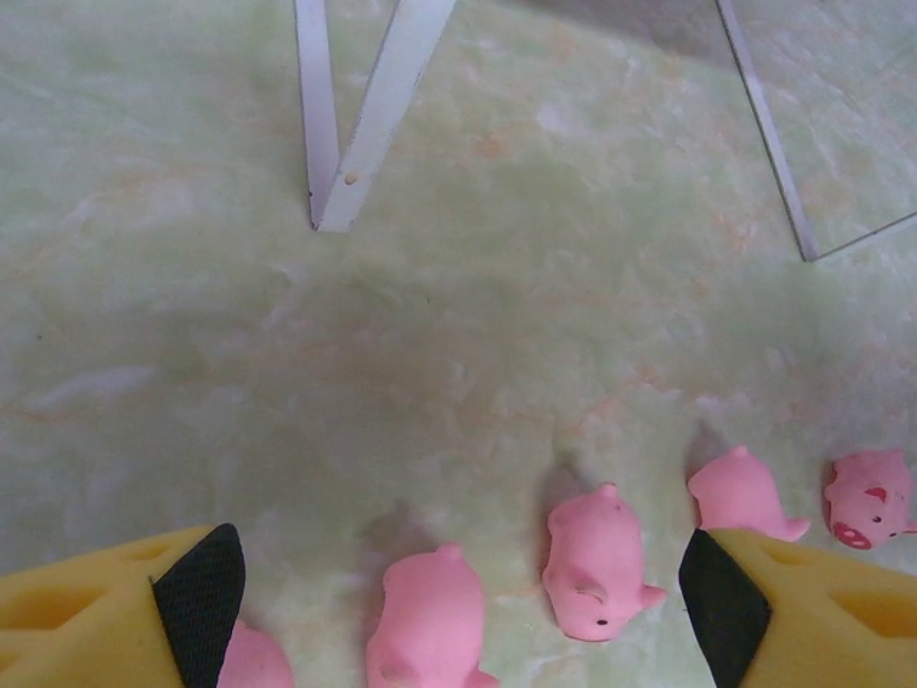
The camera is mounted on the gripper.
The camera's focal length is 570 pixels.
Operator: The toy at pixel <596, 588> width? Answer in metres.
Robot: 0.034 m
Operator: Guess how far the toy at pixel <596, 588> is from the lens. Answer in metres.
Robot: 0.171 m
